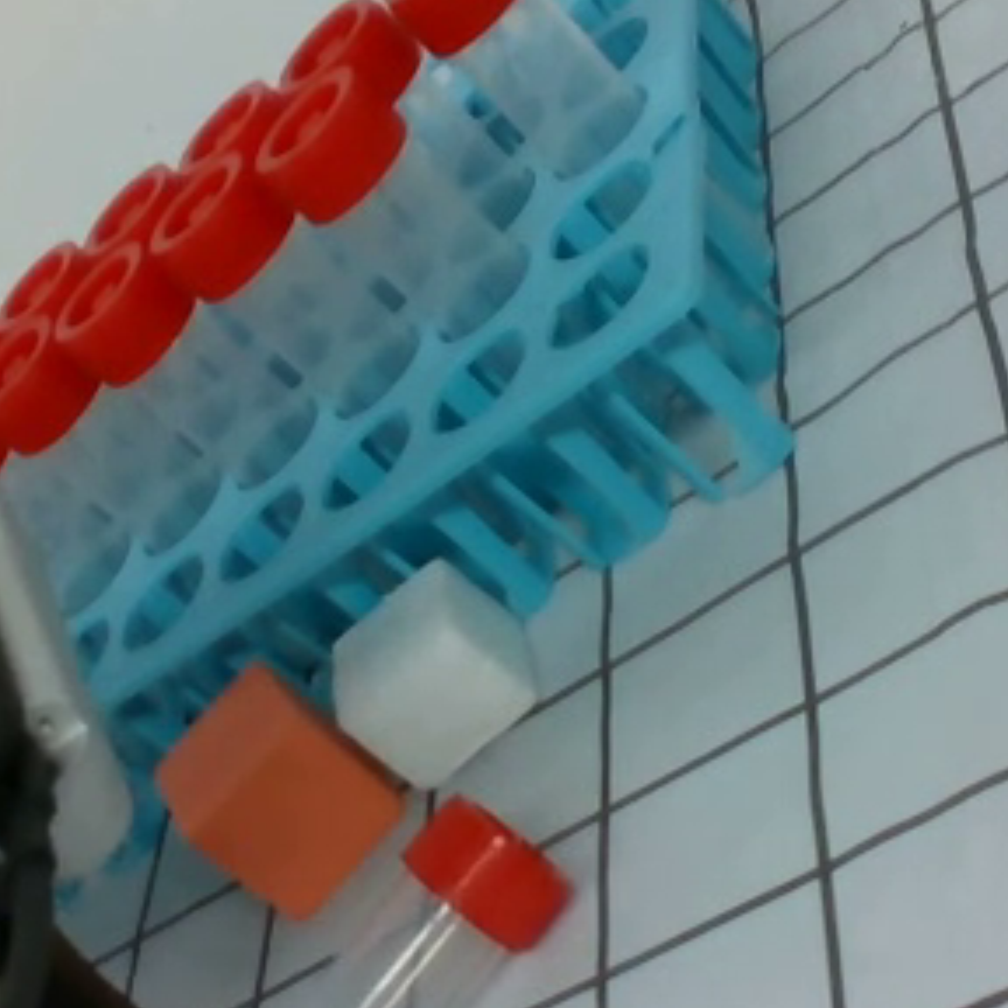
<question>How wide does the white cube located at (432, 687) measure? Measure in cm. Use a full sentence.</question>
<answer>The real-world width of the white cube located at (432, 687) is close to 4.3 cm.</answer>
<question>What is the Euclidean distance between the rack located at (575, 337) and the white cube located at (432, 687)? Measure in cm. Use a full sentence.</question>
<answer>The rack located at (575, 337) and the white cube located at (432, 687) are 7.9 cm apart.</answer>
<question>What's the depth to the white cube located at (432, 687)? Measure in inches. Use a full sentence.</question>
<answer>The camera is separated from the white cube located at (432, 687) by 17.3 in.</answer>
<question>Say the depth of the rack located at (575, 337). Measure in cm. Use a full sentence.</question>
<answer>The depth of the rack located at (575, 337) is 43.8 cm.</answer>
